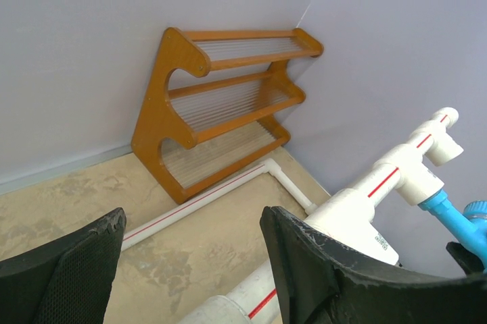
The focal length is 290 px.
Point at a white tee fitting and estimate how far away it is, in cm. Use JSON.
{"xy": [419, 185], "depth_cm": 28.7}
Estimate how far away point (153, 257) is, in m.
0.537
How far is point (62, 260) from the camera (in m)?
0.084
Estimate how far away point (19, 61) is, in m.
0.369
